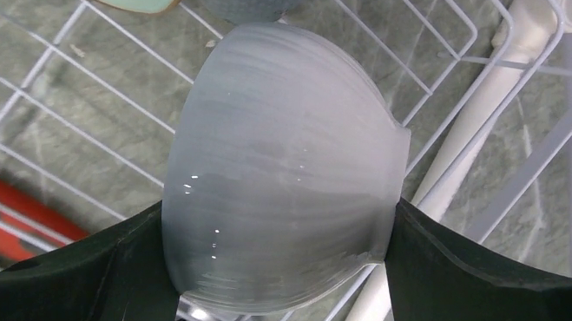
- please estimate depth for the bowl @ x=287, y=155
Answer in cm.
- That's 10.5cm.
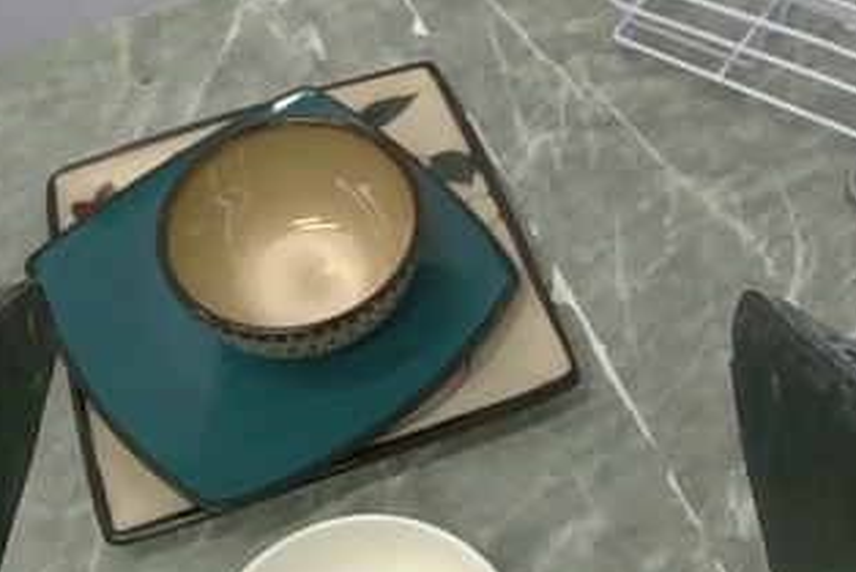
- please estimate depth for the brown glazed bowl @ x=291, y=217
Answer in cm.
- That's 53.3cm.
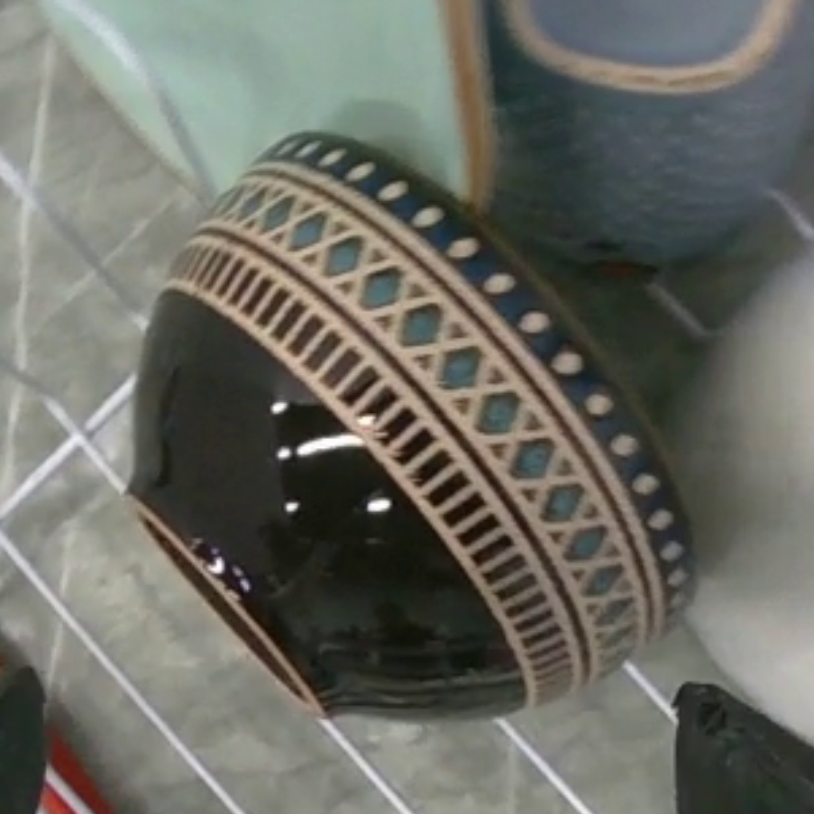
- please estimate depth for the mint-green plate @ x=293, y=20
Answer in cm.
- That's 18.5cm.
